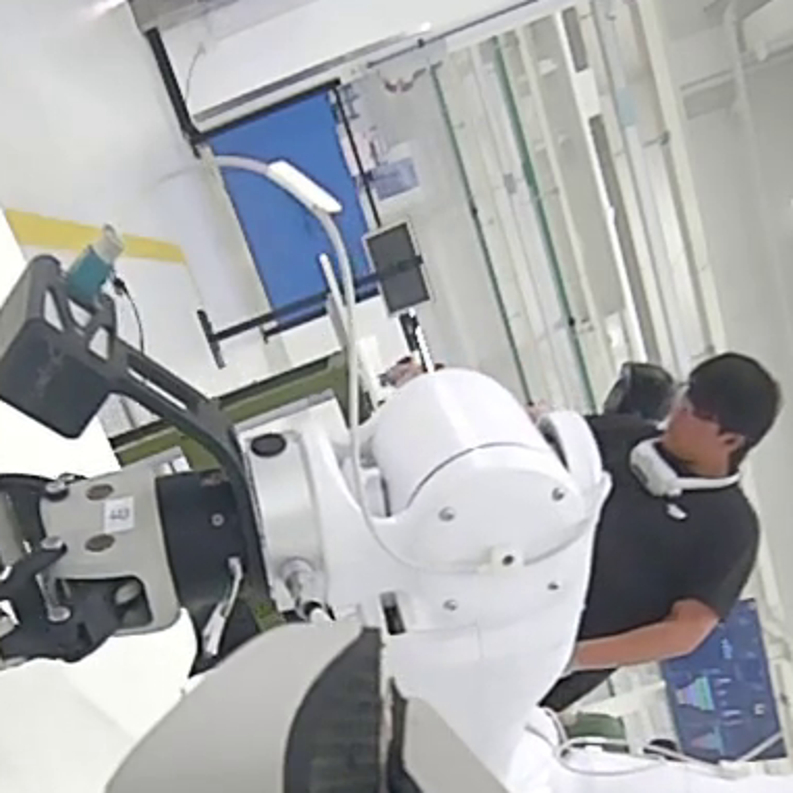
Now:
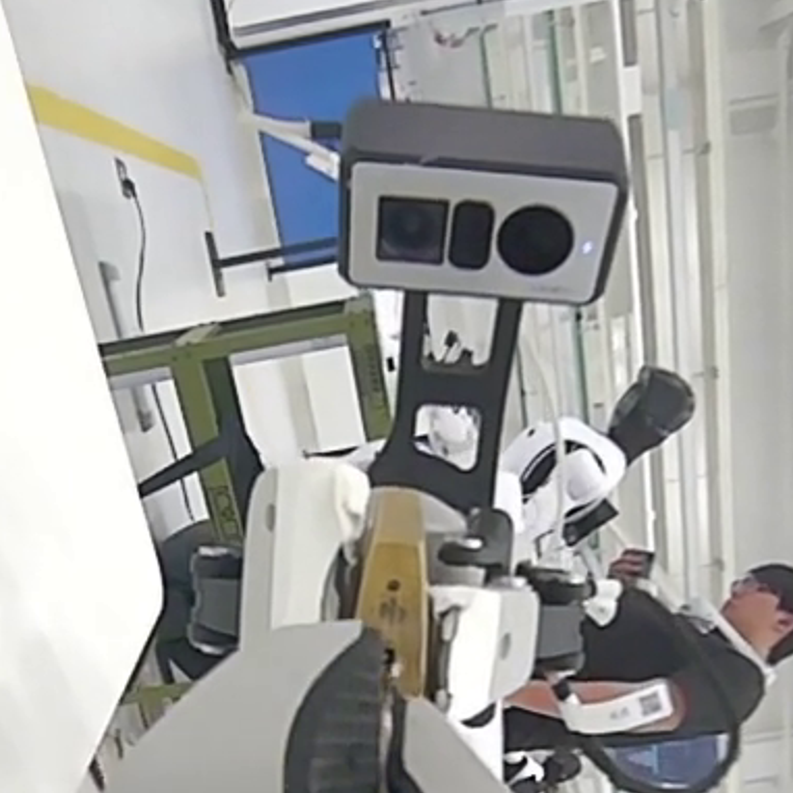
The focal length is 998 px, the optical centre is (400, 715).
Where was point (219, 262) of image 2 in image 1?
[214, 336]
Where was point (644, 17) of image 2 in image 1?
[586, 24]
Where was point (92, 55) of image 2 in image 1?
[77, 169]
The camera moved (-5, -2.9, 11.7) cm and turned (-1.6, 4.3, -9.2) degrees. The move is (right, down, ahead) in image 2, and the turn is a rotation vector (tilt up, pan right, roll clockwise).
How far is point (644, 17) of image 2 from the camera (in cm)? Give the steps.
In image 1: (586, 24)
Lens distortion: too large to triangulate
Estimated depth ≈ 499.8 cm
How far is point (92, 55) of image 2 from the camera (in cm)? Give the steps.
In image 1: (77, 169)
Lens distortion: too large to triangulate
Estimated depth ≈ 311.2 cm
